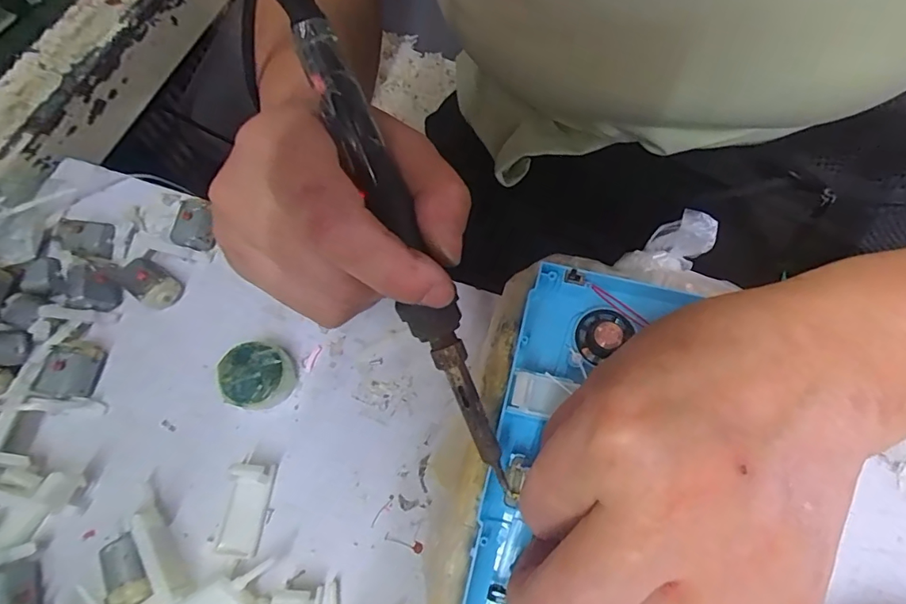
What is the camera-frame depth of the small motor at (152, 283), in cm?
26.0
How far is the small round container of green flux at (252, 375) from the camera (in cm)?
24.6
